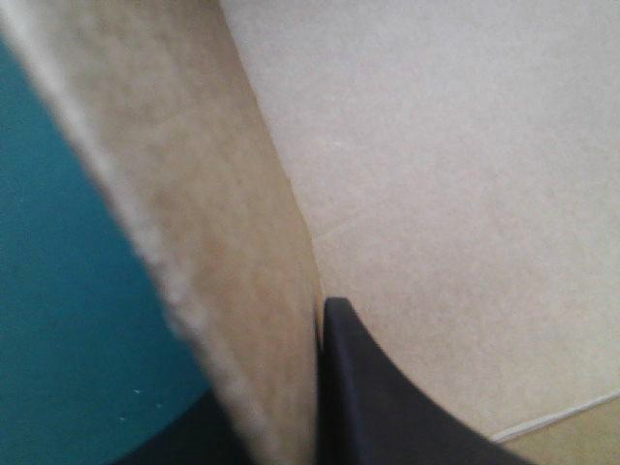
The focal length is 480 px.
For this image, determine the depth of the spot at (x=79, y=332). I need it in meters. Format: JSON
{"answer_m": 0.191}
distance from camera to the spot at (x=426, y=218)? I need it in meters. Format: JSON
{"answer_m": 0.174}
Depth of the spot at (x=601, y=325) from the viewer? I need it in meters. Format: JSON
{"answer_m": 0.169}
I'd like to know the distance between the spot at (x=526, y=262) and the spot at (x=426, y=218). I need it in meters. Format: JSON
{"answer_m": 0.037}
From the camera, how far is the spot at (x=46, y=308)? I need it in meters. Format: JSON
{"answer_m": 0.191}
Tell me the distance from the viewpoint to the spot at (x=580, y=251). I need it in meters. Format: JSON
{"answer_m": 0.166}
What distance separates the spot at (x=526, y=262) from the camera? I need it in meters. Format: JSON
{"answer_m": 0.168}
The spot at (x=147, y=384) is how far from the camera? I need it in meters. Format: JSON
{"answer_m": 0.191}
